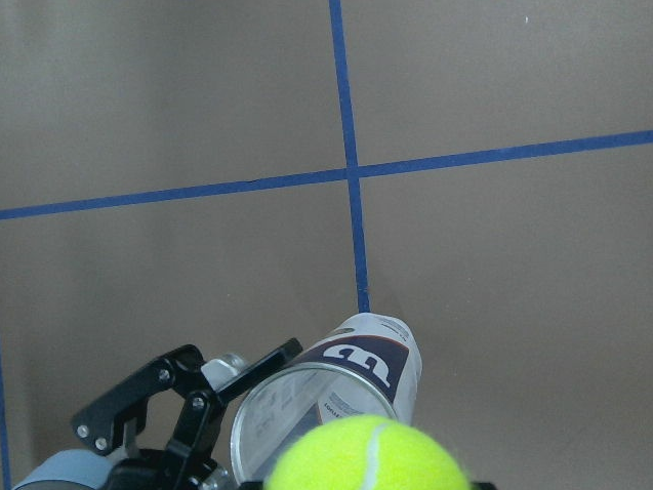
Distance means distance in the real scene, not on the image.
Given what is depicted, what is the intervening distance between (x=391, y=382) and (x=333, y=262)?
0.20 m

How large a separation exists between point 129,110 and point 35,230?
0.535 feet

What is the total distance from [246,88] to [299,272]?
0.18 m

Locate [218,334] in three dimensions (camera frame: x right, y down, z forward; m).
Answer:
(-0.102, 0.085, 0.447)

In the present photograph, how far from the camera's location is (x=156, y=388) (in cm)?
21.2

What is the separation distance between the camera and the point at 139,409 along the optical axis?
0.22m

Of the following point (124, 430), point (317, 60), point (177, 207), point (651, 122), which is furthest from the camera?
point (177, 207)

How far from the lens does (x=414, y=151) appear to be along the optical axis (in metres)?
0.40

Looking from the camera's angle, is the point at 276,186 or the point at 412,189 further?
the point at 276,186

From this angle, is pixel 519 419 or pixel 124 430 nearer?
pixel 124 430

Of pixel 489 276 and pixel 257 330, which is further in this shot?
pixel 257 330

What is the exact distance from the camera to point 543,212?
38.1cm

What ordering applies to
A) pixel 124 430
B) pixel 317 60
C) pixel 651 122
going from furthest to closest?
1. pixel 317 60
2. pixel 651 122
3. pixel 124 430

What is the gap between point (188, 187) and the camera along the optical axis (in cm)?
45.2

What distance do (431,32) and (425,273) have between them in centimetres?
20.4

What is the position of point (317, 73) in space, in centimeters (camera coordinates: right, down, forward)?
(-0.8, -15.3, 42.1)

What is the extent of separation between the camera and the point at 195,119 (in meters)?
0.45

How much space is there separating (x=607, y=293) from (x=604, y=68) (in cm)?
17.7

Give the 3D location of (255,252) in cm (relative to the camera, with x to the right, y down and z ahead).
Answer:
(-6.5, 0.7, 43.7)

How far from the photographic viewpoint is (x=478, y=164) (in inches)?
15.43

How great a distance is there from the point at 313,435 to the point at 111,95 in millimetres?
435

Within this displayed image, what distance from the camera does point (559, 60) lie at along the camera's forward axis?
377mm

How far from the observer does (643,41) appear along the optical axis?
0.36 meters
